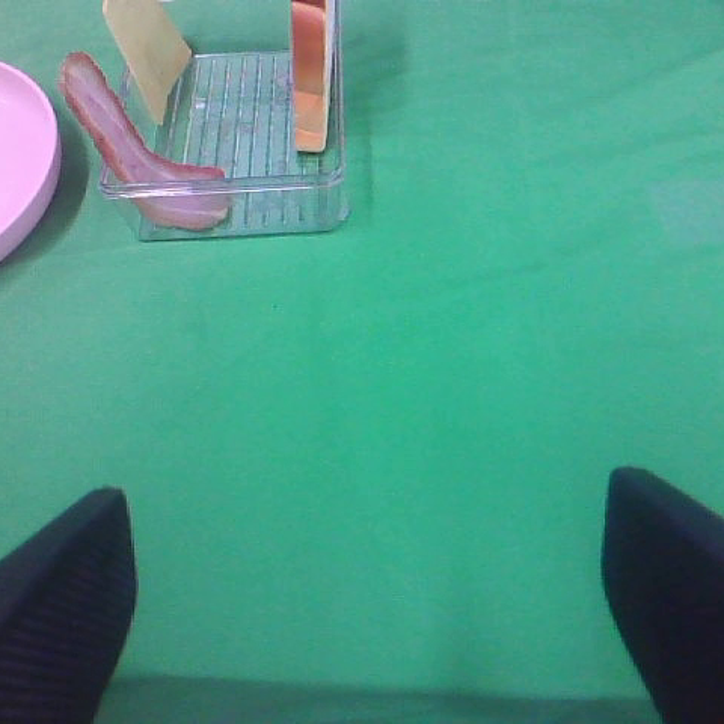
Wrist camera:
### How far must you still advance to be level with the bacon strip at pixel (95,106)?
around 12.1 inches

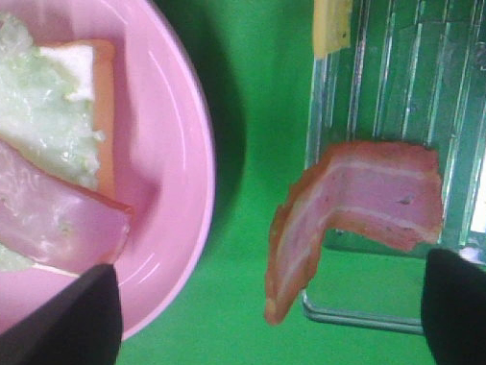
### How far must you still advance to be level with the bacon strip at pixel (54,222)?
around 3.5 inches

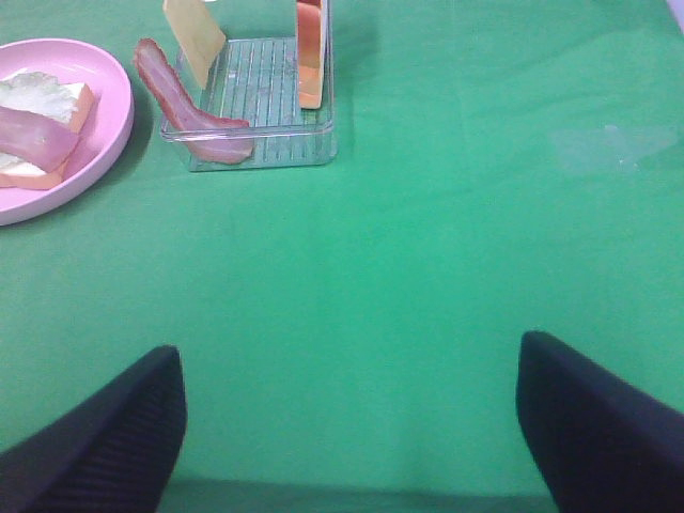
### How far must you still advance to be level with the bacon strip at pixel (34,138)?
around 12.8 inches

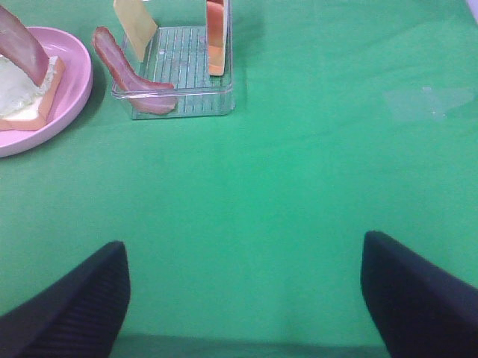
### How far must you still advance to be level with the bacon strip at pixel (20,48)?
around 12.6 inches

